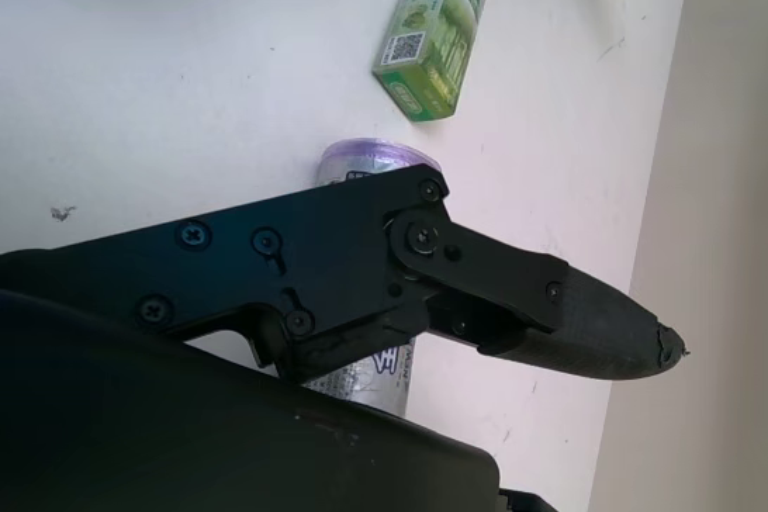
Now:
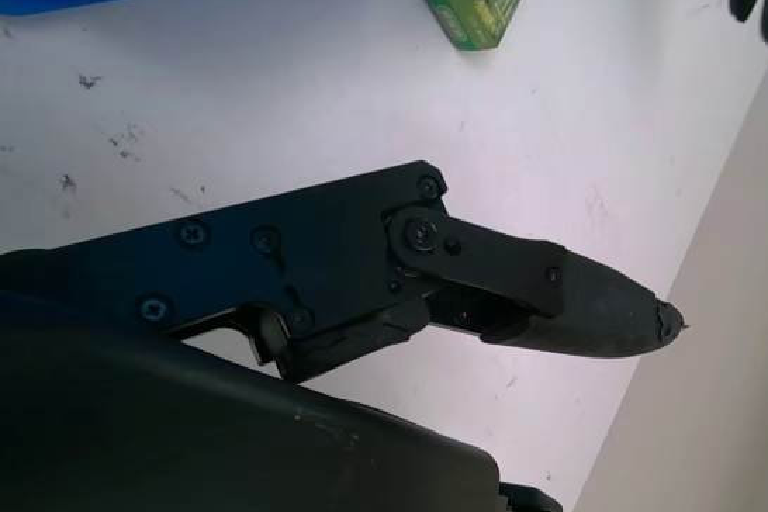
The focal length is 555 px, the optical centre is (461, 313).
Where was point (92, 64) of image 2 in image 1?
[57, 194]
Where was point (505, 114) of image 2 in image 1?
[462, 176]
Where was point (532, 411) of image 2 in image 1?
[528, 463]
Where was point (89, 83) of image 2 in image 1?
[56, 216]
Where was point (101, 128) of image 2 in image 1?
hidden
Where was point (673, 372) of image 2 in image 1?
[646, 394]
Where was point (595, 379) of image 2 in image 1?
[577, 416]
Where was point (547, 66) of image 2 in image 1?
[492, 125]
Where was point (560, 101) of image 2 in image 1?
[507, 156]
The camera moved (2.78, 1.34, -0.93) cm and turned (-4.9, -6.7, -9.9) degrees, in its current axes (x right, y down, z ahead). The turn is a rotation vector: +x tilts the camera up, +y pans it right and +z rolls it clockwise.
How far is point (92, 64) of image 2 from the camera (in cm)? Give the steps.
Same point in image 1: (57, 194)
Lens distortion: small
Without the rotation = (57, 194) rotated by (4.9, 6.7, 9.9) degrees = (168, 94)
Disparity in x = 168 - 92 = 76 px
Pixels from centre = 168 - 461 = -293 px
Depth = (focal length * move right - pixels from centre * move ahead) / disparity = (555 * 2.78 - (-293) * (-0.93)) / 76 = (1542.9 - 272.49) / 76 = 1270.41 / 76 = 16.7 cm
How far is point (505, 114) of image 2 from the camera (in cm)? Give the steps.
Same point in image 1: (462, 176)
Lens distortion: small
Without the rotation = (462, 176) rotated by (4.9, 6.7, 9.9) degrees = (556, 131)
Disparity in x = 556 - 505 = 51 px
Pixels from centre = 556 - 461 = 95 px
Depth = (focal length * move right - pixels from centre * move ahead) / disparity = (555 * 2.78 - 95 * (-0.93)) / 51 = (1542.9 - (-88.35)) / 51 = 1631.25 / 51 = 32.0 cm
